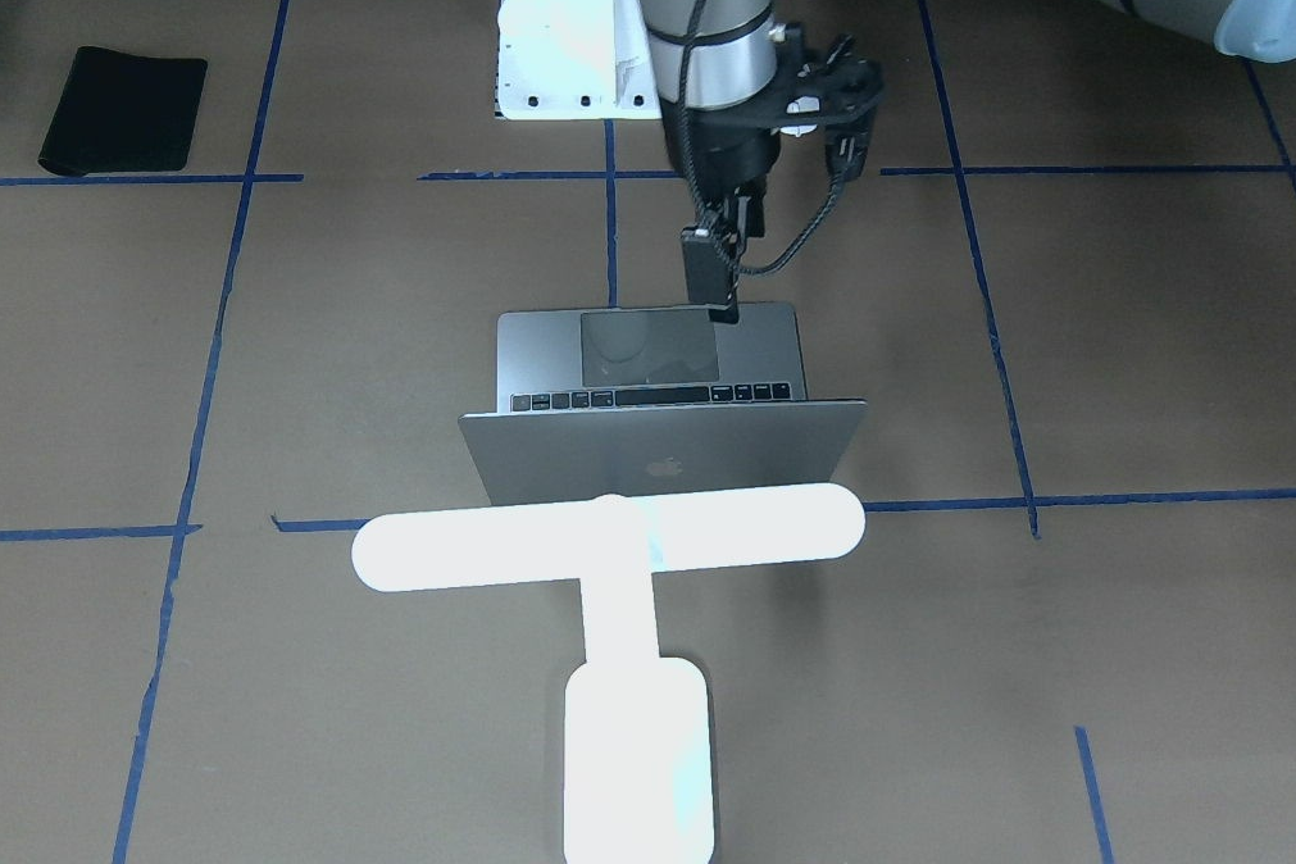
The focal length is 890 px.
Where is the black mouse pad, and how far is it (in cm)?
(117, 112), 100.2 cm
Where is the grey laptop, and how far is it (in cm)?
(609, 399), 87.5 cm
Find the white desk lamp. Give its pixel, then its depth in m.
(639, 765), 0.427 m
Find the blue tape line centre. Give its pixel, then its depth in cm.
(612, 230), 96.5 cm
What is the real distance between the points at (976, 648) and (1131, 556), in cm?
18.4
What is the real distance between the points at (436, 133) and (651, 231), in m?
0.279
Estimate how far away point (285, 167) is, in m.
0.978
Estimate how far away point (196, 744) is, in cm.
74.1
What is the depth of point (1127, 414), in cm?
90.2
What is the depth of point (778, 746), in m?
0.757
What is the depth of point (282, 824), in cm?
71.9
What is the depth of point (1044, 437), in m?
0.889
